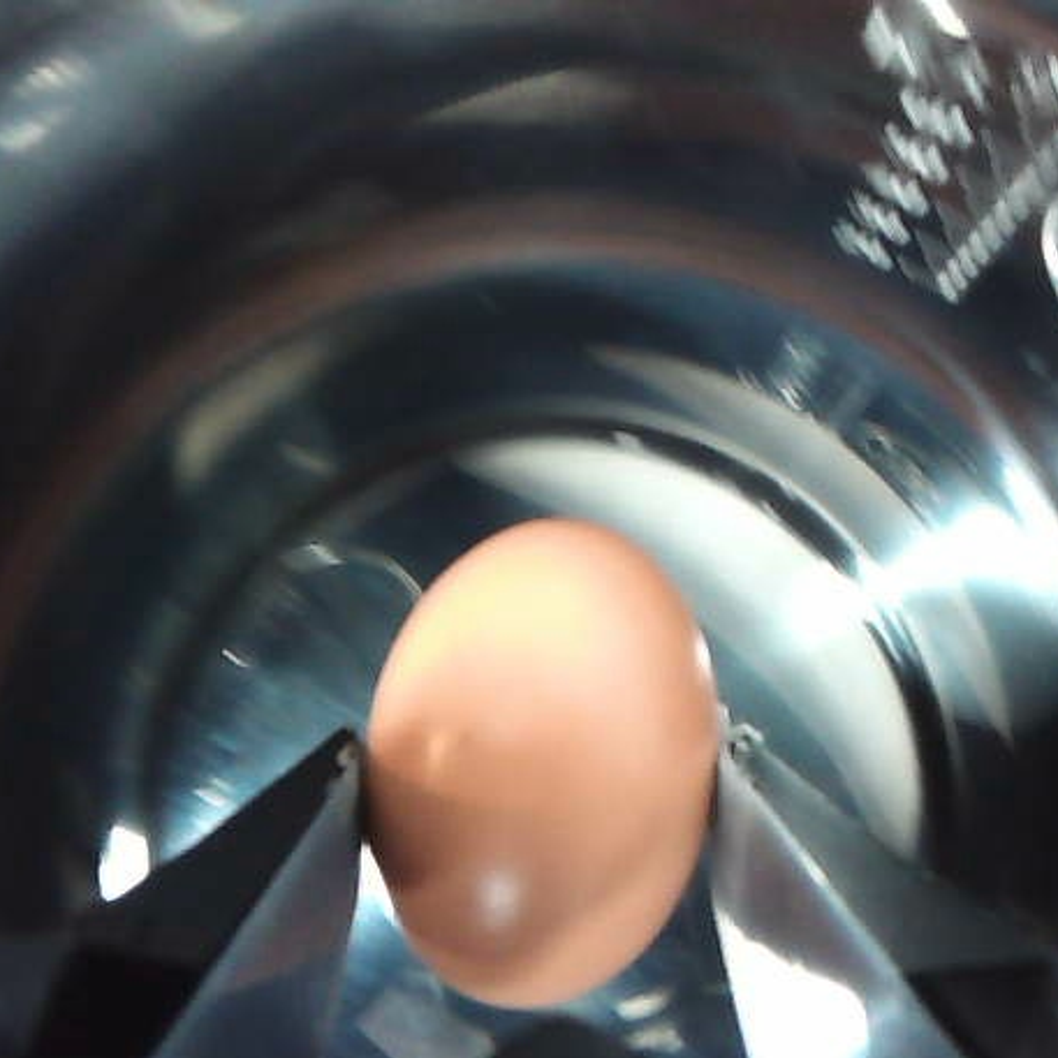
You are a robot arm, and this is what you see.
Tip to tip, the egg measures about 56 mm.
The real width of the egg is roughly 40 mm.
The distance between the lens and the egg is 109 mm.
